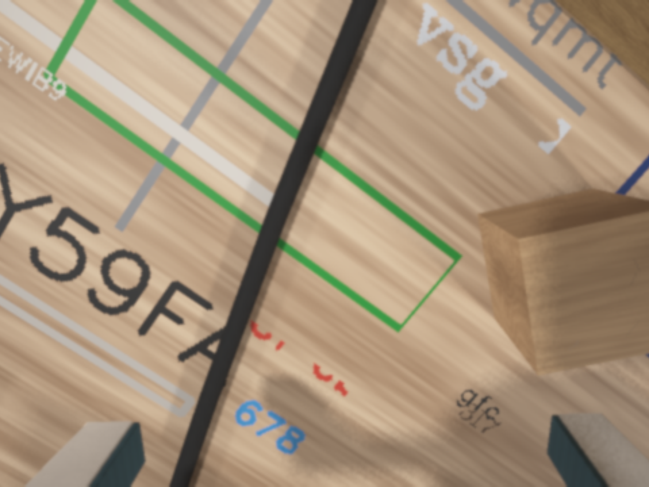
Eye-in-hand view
Operator: From the tips of the fingers, how far forward along the approach axis is the block near (584,277) in millimetres?
Robot: 19 millimetres
Operator: In the robot's wrist image, does the tool tip move up or down to aim at the block near (584,277)?
Robot: up
Operator: Exercise: find the lateral displacement from the fingertips to the block near (584,277). I need it in millimetres.
Robot: right: 57 millimetres
Operator: I'm teleoperating. How do I nudge the gripper in its own frame to get to the spot at (606,303) in millimetres?
Robot: right: 63 millimetres / up: 22 millimetres / forward: 18 millimetres
